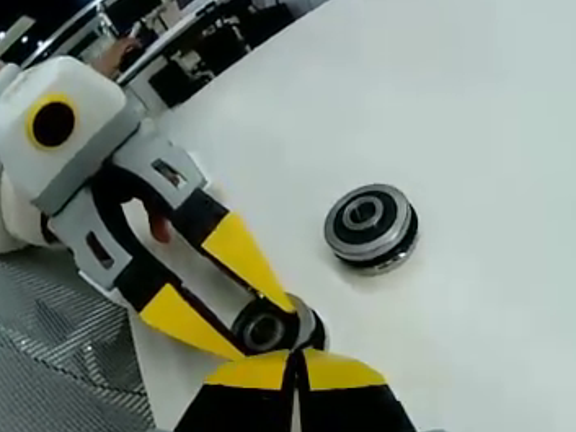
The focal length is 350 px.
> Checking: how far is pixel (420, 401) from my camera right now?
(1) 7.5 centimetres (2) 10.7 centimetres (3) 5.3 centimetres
(2) 10.7 centimetres
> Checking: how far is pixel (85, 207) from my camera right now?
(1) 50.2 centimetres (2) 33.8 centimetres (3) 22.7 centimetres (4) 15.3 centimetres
(4) 15.3 centimetres
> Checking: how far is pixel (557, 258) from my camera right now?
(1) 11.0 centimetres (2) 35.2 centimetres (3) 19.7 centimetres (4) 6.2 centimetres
(1) 11.0 centimetres
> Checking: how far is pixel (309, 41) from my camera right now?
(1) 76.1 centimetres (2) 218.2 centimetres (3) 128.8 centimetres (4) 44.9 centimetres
(4) 44.9 centimetres
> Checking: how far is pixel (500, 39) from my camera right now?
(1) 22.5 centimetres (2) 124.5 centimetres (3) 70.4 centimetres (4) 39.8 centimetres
(1) 22.5 centimetres
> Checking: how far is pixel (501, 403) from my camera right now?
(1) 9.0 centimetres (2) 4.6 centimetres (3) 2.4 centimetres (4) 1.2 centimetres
(1) 9.0 centimetres
